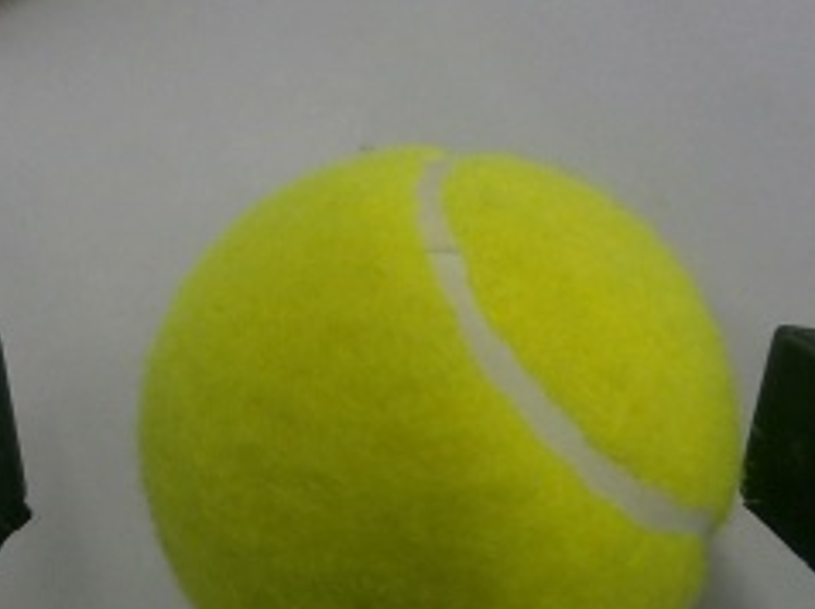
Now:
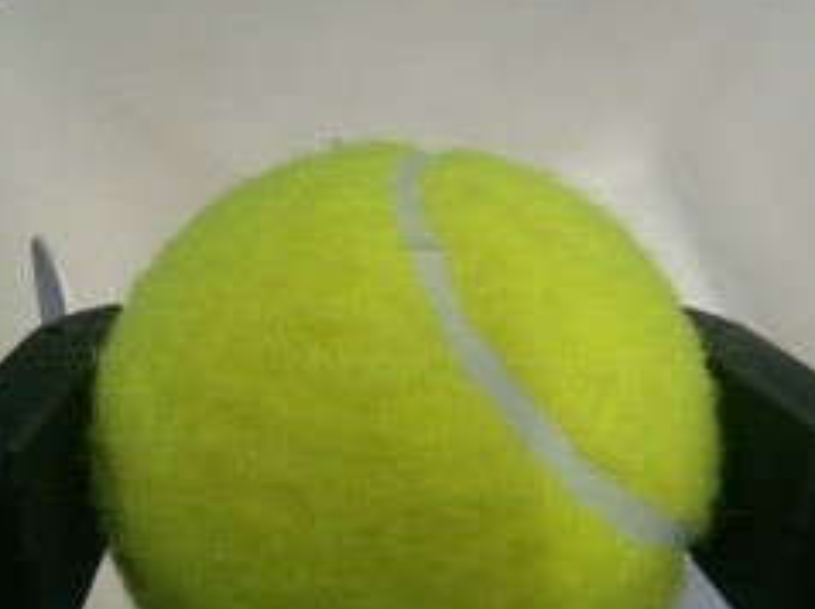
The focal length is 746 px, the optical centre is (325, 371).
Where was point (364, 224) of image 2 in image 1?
moved
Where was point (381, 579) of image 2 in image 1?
moved
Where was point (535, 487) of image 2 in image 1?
moved
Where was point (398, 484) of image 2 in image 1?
moved
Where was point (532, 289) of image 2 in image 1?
moved
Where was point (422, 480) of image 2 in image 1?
moved
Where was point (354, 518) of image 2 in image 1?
moved
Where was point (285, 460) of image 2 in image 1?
moved
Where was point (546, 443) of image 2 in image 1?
moved
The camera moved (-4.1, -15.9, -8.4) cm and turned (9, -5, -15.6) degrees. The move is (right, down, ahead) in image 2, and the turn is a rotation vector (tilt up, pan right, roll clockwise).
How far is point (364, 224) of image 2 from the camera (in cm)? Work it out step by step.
In image 1: it moved, so can't triangulate
Estimated depth ≈ 7.1 cm
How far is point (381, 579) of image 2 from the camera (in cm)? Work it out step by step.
In image 1: it moved, so can't triangulate
Estimated depth ≈ 6.3 cm
